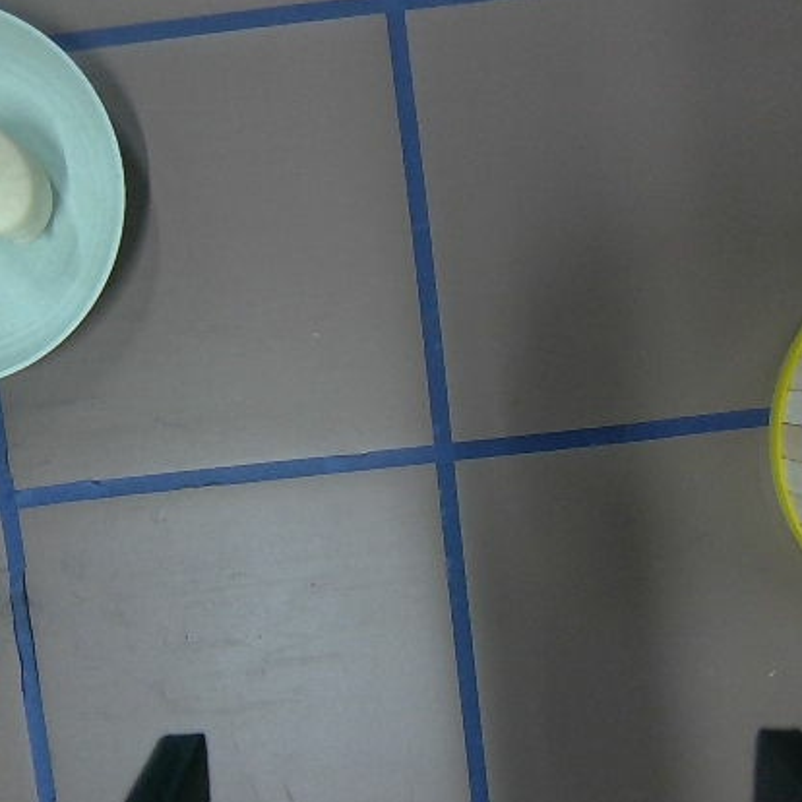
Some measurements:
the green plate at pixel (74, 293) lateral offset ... Left by 191 mm.
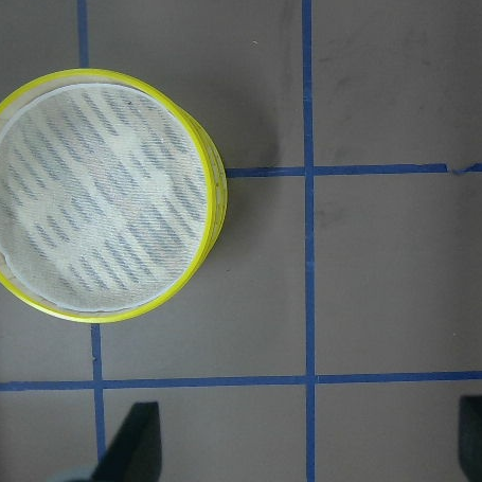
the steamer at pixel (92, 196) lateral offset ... Left by 179 mm.
